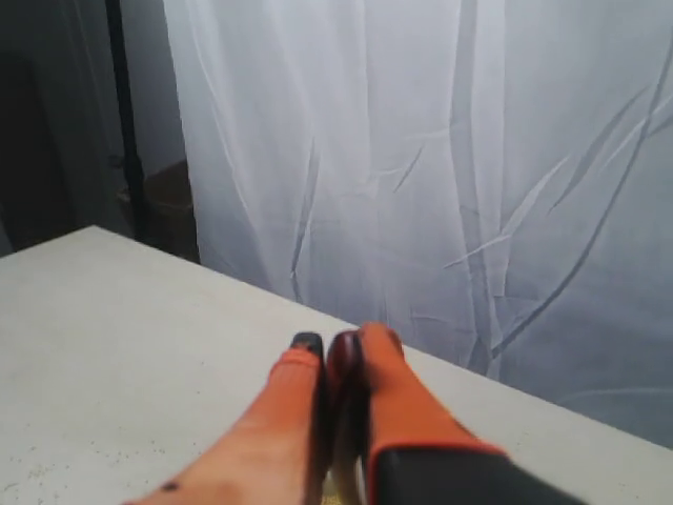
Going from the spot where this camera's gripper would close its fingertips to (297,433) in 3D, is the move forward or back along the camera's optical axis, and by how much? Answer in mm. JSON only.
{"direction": "back", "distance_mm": 43}

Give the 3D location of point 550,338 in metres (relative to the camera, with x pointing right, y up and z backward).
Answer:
(0.217, -0.108, -0.525)

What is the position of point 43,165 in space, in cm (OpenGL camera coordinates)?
(-82.2, 18.4, -147.6)

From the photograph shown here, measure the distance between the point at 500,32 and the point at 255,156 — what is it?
0.340 meters

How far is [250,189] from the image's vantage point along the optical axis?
69.8 centimetres

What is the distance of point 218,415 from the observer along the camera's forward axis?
0.396 metres

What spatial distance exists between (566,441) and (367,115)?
359 mm

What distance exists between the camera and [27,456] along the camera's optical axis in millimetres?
361

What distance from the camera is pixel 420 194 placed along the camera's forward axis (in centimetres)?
56.1

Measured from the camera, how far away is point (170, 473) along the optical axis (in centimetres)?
34.7

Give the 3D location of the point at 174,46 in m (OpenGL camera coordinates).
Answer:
(-0.207, 0.236, -0.669)

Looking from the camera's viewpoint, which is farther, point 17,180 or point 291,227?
point 17,180

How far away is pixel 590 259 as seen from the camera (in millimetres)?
473

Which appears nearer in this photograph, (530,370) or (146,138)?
(530,370)

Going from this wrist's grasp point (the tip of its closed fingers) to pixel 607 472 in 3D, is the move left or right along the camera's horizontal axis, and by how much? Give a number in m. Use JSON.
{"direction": "right", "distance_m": 0.177}

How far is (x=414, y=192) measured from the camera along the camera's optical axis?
564mm

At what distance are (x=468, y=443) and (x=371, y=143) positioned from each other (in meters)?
0.517

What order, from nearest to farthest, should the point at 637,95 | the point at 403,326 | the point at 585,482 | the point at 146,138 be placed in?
the point at 585,482 → the point at 637,95 → the point at 403,326 → the point at 146,138

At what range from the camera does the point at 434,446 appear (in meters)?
0.072

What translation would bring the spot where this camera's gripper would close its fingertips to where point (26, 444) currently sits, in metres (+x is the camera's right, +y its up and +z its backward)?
(-0.220, -0.118, -0.251)

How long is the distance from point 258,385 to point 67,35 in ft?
3.908

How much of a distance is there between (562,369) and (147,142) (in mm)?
626

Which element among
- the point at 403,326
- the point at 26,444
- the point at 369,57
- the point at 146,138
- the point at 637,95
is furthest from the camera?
the point at 146,138

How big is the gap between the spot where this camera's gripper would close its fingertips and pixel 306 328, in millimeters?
386

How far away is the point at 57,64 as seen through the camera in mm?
1339

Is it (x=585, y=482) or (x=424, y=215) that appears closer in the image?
(x=585, y=482)

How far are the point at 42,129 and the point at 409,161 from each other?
128.9cm
